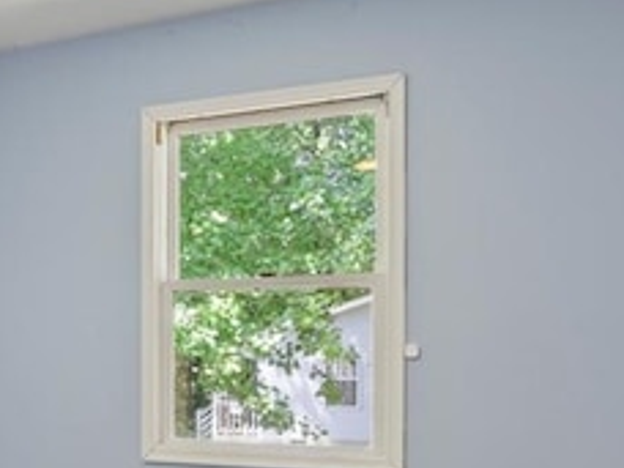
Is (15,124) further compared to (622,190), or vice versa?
(15,124)

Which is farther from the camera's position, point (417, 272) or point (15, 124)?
point (15, 124)

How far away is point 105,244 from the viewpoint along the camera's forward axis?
13.9 feet

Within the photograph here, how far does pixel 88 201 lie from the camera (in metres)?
4.27

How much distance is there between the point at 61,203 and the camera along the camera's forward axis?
431 centimetres

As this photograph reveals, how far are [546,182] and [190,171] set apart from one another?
142cm

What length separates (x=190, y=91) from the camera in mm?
4178

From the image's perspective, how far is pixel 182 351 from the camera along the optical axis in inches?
163

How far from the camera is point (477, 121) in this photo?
376 cm

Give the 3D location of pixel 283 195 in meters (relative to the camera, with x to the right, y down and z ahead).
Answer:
(-0.13, -0.15, 4.08)

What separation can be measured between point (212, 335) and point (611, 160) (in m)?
1.61

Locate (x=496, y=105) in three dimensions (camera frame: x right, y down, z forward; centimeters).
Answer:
(62, -44, 375)

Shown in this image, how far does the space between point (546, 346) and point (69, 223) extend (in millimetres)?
2014

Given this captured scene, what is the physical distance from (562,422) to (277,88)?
1623 millimetres

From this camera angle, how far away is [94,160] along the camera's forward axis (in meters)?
4.29

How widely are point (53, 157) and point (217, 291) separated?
0.99 m

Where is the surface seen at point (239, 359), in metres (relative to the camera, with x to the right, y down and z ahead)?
(-0.30, 0.52, 4.07)

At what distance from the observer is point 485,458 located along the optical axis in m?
3.60

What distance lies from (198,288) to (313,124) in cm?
81

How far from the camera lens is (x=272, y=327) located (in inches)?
159
